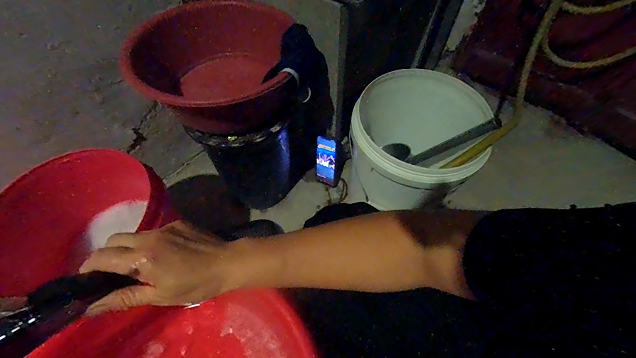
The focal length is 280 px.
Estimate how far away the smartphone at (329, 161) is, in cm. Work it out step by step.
Opposite edges: (331, 138), (329, 186)
Real span across the view ~ 15.3 cm
Apparent span = sqrt((331 - 329)**2 + (186 - 138)**2) = 48 px
Depth = focal length * real span / apparent span = 280 * 15.3 / 48 = 89.2 cm
